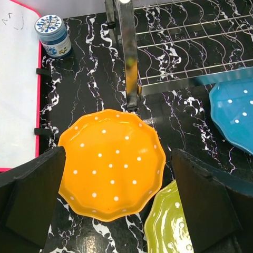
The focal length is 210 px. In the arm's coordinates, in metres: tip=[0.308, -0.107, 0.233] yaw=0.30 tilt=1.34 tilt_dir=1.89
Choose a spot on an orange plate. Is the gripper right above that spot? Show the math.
Orange plate: pixel (112, 163)
Where the gripper would land: (126, 199)
Error right in the image ≈ -0.024 m
Error up in the image ≈ 0.060 m
Image right, in the arm's axes = (cos(yaw), sin(yaw)) = (cos(0.30), sin(0.30)) = (0.955, 0.296)
Image up, in the arm's axes = (-sin(yaw), cos(yaw)) = (-0.296, 0.955)
Move = error right × image right + error up × image up = -0.024 × (0.955, 0.296) + 0.060 × (-0.296, 0.955) = (-0.041, 0.050) m
Goal = tip + move = (0.308, -0.107) + (-0.041, 0.050) = (0.267, -0.057) m
Length of the move = √((-0.041)² + 0.050²) = 0.065 m
Lined up (within 0.02 m)? 0.065 ≥ 0.02, so no
